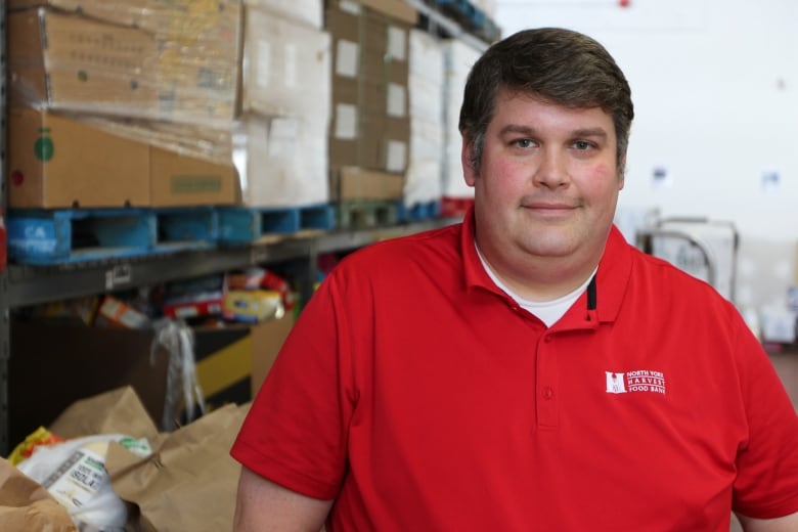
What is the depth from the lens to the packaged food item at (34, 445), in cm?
243.8
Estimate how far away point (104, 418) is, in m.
2.645
